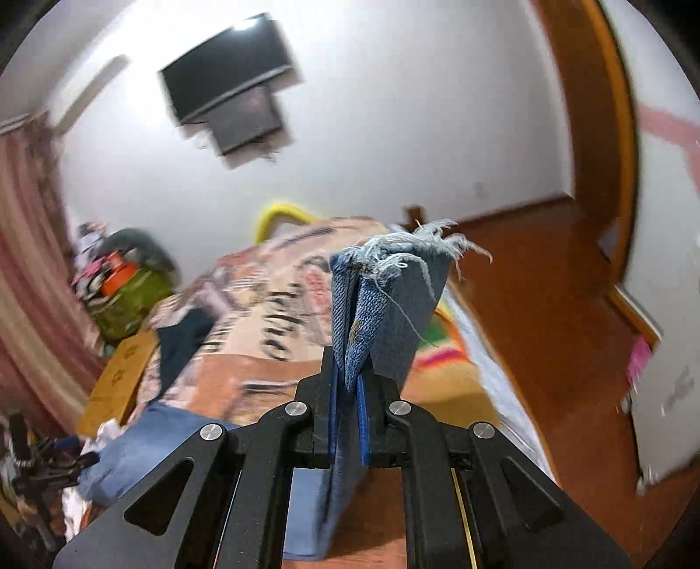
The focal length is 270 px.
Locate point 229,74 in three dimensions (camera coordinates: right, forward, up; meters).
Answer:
(-0.596, 1.001, 1.146)

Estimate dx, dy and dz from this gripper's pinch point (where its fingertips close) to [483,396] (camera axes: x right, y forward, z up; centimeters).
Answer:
(17.6, 15.9, -9.7)

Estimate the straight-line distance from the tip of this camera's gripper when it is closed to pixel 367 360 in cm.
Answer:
2.2

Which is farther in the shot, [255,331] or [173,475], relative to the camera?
[255,331]

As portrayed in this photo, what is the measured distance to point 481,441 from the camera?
6.3 cm

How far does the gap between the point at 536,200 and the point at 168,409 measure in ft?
7.490

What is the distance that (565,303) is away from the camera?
37.16 inches

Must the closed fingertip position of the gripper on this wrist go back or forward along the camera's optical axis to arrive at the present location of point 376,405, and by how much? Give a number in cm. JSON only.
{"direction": "back", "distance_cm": 4.2}

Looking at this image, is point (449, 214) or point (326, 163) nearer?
point (326, 163)

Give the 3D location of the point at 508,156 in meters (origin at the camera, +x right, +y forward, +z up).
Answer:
(1.099, 1.382, 0.883)

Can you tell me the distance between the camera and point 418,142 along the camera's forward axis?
1355mm

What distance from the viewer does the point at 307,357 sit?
503 millimetres

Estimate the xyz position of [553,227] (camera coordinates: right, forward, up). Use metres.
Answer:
(1.433, 1.382, 0.425)

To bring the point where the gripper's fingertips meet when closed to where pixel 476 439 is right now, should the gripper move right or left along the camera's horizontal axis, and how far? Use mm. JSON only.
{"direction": "right", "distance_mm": 39}

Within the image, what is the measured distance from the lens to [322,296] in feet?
2.083

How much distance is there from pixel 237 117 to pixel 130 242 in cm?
104.1

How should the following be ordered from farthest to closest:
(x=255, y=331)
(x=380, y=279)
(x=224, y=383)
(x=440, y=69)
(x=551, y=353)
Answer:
1. (x=440, y=69)
2. (x=551, y=353)
3. (x=255, y=331)
4. (x=224, y=383)
5. (x=380, y=279)

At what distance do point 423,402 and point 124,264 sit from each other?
72.54 inches

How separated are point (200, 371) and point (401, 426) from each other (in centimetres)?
50.7

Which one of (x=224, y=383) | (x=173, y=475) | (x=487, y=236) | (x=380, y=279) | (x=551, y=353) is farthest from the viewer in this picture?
(x=487, y=236)

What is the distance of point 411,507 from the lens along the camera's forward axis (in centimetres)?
4.9

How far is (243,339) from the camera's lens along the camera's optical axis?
0.520 meters

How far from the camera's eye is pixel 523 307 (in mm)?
1034

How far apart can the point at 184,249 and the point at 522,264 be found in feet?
6.910

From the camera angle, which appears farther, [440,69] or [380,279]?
[440,69]

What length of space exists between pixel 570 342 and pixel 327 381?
1.188 metres

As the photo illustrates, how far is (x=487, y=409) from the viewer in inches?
10.82
